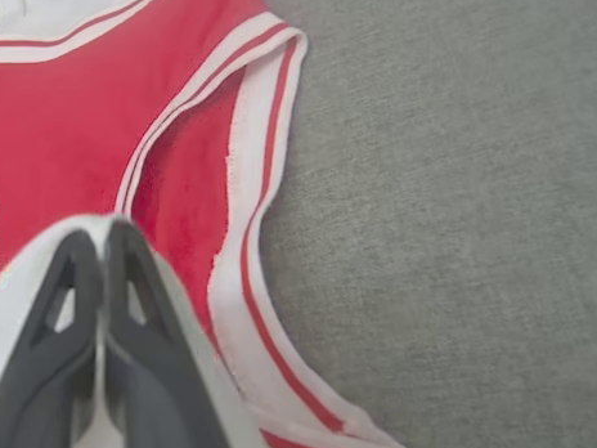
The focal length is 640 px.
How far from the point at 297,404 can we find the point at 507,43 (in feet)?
0.369

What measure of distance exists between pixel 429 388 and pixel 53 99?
0.595 feet

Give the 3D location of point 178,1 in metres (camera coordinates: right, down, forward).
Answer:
(-0.045, -0.088, 0.242)

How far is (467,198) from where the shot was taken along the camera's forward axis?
18.1cm

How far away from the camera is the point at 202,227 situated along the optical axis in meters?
0.199

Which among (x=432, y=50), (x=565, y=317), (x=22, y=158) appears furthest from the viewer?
(x=22, y=158)

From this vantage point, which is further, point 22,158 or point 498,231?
point 22,158

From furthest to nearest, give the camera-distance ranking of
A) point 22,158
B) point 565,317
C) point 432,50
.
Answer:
point 22,158
point 432,50
point 565,317

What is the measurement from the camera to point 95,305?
3.19 inches

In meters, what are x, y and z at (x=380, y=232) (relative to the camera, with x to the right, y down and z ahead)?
(0.020, 0.002, 0.186)

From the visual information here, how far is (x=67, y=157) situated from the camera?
238 millimetres

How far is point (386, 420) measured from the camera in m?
0.168

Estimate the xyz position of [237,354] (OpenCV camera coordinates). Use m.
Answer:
(-0.016, 0.034, 0.173)

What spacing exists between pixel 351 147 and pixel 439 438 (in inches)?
3.14

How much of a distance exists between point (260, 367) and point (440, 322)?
0.044 m

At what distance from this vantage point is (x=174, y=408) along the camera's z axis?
0.231ft

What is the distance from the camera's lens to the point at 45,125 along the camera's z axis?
0.826ft

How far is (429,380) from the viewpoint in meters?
0.168

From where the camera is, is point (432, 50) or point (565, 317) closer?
point (565, 317)

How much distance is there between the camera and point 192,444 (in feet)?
0.223

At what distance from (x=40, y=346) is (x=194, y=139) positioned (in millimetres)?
149
